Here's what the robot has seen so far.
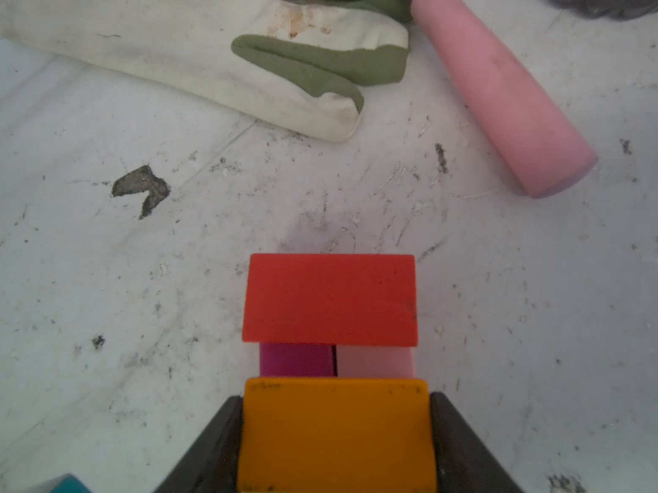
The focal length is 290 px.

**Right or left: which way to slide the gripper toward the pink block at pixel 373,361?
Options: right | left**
right

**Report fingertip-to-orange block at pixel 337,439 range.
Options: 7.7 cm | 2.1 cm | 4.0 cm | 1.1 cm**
1.1 cm

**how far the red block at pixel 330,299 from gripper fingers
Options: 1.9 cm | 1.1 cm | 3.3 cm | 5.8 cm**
3.3 cm

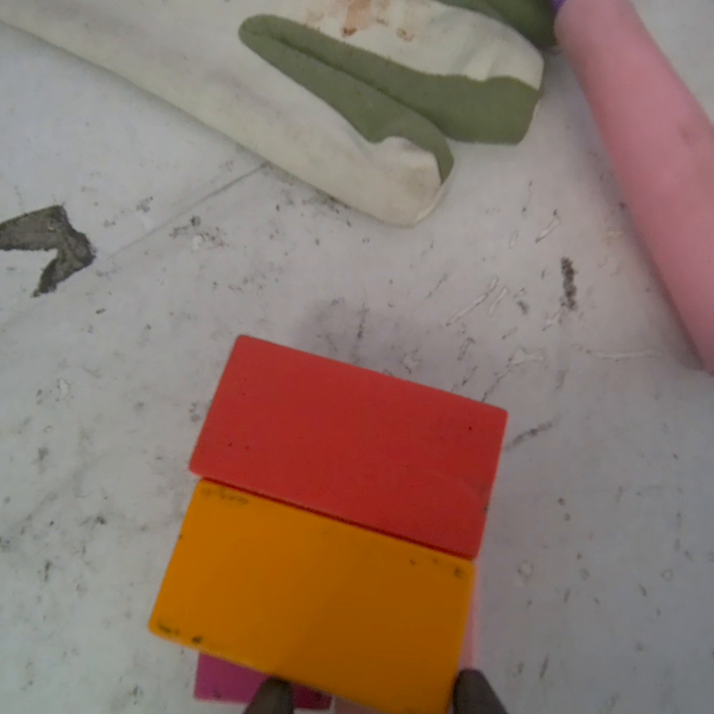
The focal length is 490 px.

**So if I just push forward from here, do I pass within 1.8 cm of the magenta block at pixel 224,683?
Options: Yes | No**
No

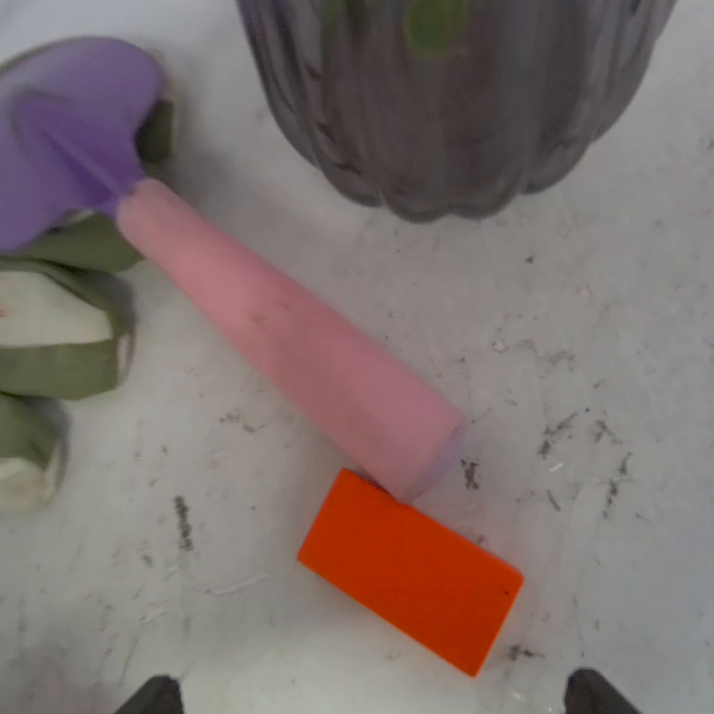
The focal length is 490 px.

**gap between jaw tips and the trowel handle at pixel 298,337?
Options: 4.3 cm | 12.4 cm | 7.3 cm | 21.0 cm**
7.3 cm

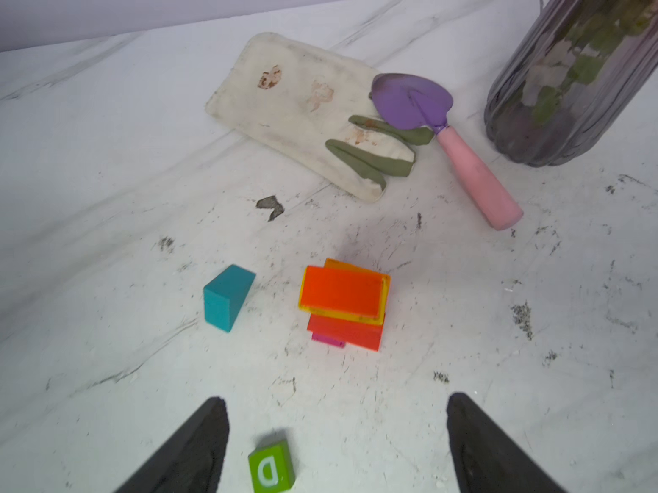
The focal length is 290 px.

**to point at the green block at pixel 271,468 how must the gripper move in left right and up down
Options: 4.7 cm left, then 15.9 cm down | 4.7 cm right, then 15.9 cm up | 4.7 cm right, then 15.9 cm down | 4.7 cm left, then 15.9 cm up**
4.7 cm left, then 15.9 cm down

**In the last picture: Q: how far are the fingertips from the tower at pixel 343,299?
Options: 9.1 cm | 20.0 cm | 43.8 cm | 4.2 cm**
9.1 cm

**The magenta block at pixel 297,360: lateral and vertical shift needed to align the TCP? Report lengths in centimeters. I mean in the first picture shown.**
1.3 cm left, then 0.2 cm up

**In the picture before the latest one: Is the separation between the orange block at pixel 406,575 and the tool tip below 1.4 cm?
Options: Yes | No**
No

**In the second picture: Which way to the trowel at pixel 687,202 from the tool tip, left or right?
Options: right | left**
right

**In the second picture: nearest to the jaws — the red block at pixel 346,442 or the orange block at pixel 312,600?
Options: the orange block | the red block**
the orange block

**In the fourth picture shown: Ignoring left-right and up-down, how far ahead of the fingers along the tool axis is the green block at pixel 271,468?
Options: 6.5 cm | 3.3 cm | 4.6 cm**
6.5 cm

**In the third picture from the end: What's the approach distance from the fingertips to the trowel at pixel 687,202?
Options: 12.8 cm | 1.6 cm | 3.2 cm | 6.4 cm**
6.4 cm

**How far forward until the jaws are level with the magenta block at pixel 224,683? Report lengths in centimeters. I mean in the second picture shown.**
0.6 cm

